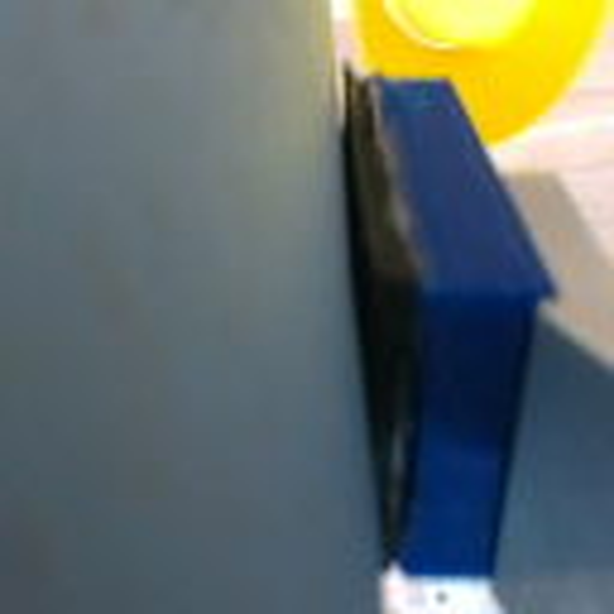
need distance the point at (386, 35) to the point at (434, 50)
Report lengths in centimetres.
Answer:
3.0 cm
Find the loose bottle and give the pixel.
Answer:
This photo doesn't show any loose bottle.
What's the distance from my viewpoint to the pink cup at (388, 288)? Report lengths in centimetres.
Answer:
The camera can't see the pink cup from here.
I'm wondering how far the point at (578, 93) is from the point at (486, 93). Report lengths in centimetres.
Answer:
5.2 cm
